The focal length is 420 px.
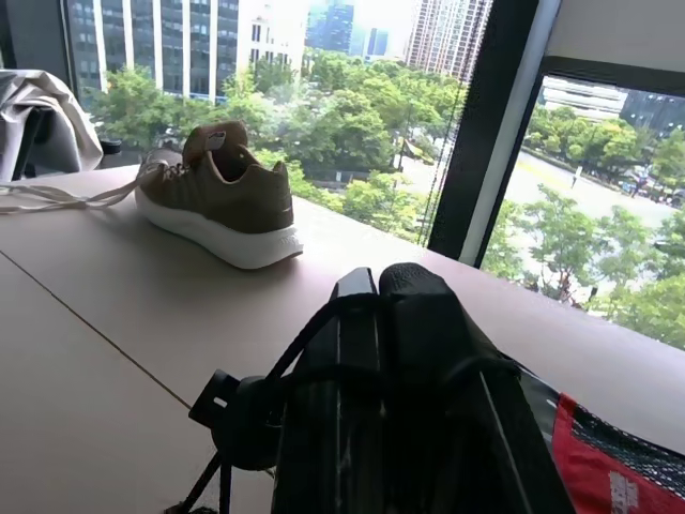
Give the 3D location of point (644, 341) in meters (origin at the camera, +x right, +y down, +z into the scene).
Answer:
(0.336, 0.092, 0.451)

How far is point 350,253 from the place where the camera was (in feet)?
1.749

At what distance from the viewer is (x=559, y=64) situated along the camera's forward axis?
2.085 ft

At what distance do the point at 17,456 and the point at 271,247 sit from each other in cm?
24.6

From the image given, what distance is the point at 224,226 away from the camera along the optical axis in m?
0.426

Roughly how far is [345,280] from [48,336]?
325mm

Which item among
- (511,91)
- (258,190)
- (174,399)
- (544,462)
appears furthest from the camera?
(511,91)

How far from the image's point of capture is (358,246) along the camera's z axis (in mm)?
556

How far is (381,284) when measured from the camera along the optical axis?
8.8 cm

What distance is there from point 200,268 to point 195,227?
1.70 inches

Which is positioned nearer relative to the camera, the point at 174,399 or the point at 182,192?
the point at 174,399

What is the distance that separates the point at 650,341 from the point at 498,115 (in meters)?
0.373

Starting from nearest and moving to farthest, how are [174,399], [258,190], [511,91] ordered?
[174,399]
[258,190]
[511,91]

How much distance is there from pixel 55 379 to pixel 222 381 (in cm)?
25.4

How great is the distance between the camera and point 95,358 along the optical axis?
0.307 meters

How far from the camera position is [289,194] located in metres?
0.421

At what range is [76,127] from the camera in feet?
2.753

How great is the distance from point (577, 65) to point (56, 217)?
0.747 meters

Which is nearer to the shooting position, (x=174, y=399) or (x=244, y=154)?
(x=174, y=399)

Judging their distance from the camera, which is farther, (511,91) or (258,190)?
(511,91)

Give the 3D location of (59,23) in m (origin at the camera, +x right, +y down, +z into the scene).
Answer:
(-0.653, -0.551, 0.980)

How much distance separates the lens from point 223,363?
0.325 m

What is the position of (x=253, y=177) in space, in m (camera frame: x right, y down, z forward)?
(-0.079, -0.076, 0.402)
